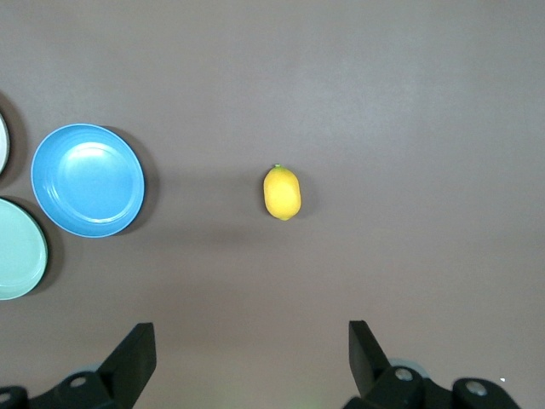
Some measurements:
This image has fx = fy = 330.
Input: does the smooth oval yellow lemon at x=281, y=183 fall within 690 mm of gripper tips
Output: yes
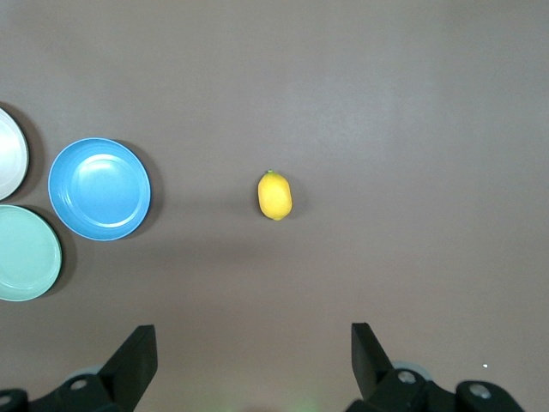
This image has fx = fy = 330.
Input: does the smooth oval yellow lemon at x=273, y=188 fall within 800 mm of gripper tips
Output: yes
